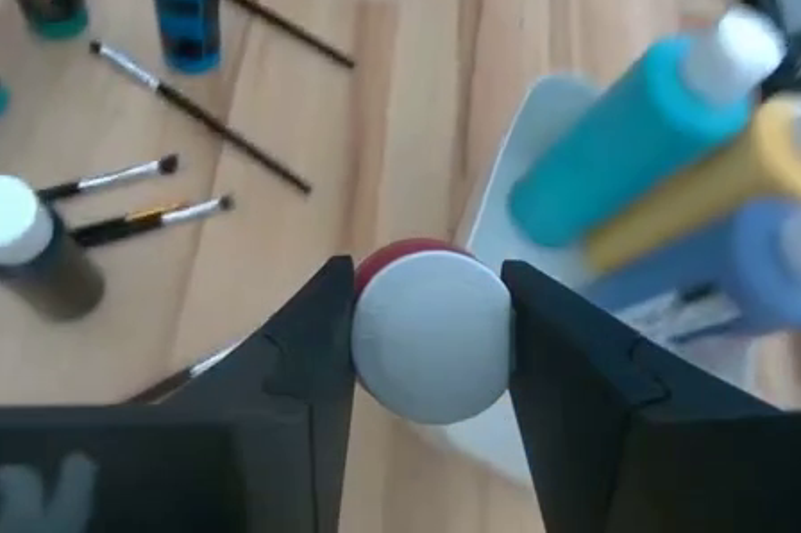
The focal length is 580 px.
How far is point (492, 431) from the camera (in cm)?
30.0
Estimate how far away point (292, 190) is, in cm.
32.9
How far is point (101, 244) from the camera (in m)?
0.293
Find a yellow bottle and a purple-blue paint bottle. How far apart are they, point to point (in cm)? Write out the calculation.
Yellow bottle: pixel (792, 158), depth ~ 23.2 cm
Purple-blue paint bottle: pixel (776, 258), depth ~ 21.1 cm
Gap in the image plane ~ 4.4 cm
Depth gap = 23.2 - 21.1 = 2.1 cm
Distance = sqrt(gap in the image plane**2 + depth gap**2) = sqrt(4.4**2 + 2.1**2) = 4.9 cm
